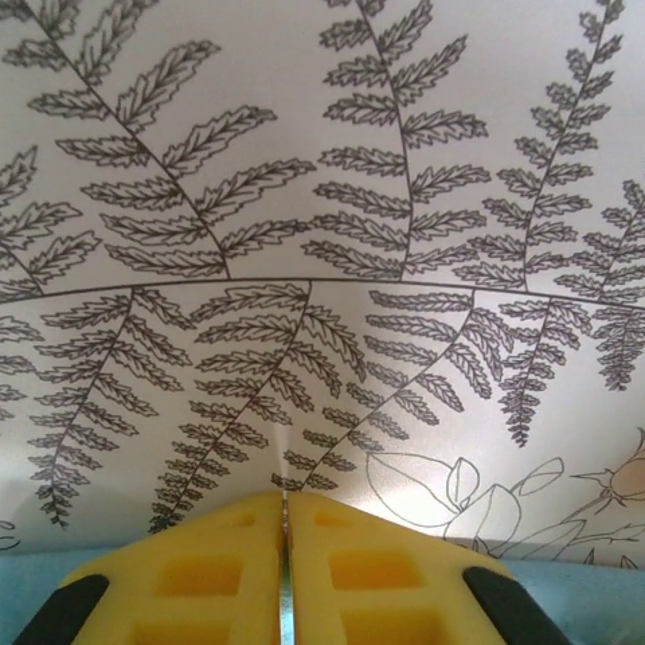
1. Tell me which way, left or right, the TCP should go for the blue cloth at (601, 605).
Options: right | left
right
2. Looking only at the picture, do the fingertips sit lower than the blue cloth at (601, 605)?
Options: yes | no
no
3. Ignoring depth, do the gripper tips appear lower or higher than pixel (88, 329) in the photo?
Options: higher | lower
lower
